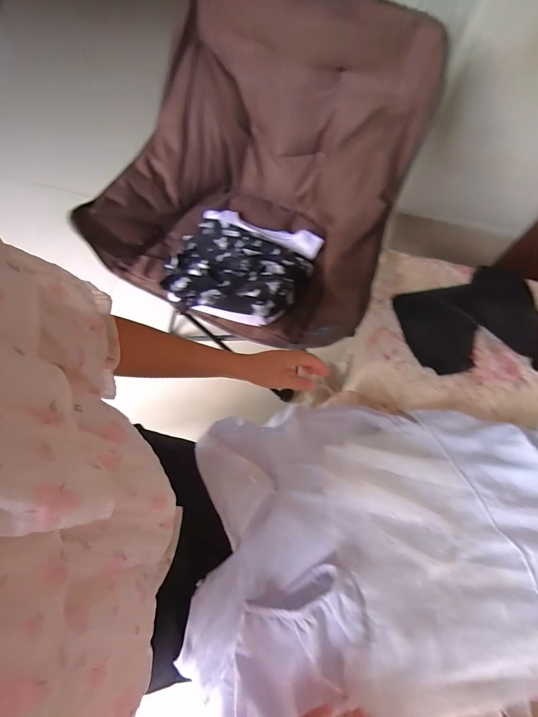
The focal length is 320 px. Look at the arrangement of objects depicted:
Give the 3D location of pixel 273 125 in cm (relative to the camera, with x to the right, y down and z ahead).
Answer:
(0.9, -48.2, 68.1)

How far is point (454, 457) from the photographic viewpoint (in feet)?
1.36

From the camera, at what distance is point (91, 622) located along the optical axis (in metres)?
0.20

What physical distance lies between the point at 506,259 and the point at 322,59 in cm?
65.7

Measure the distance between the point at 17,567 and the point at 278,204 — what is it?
2.608 feet

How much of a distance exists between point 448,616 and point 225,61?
3.005 feet

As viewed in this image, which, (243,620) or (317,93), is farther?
(317,93)

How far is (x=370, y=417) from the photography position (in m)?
0.46

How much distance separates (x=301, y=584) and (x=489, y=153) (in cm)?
101.5

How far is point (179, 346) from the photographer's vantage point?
1.380 feet

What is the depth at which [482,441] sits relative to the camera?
0.42m

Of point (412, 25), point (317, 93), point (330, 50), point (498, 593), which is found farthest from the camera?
point (317, 93)

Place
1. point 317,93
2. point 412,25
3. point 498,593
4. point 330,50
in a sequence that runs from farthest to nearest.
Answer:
point 317,93
point 330,50
point 412,25
point 498,593

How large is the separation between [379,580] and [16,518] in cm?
34.1

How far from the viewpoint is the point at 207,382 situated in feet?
3.10

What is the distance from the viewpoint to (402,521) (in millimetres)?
375

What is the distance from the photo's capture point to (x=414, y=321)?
0.56 meters

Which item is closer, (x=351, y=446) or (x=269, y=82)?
(x=351, y=446)

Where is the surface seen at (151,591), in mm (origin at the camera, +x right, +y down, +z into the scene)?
(-107, 211, 273)

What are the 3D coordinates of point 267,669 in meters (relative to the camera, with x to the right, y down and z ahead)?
(-0.002, 0.336, 0.325)

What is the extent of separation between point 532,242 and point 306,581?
91.9cm

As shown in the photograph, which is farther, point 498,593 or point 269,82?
point 269,82

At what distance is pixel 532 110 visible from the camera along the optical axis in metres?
0.72
